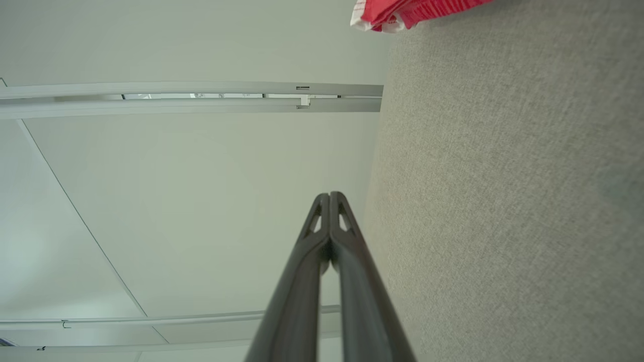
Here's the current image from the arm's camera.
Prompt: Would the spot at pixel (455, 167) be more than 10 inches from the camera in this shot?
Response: No

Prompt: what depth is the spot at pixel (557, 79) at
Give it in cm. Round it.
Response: 12 centimetres

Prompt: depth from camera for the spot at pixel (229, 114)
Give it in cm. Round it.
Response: 69 centimetres

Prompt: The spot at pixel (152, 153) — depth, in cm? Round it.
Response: 72 centimetres

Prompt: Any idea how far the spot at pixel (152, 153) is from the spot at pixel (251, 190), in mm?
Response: 308 millimetres

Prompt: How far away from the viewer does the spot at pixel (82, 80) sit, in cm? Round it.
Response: 61 centimetres

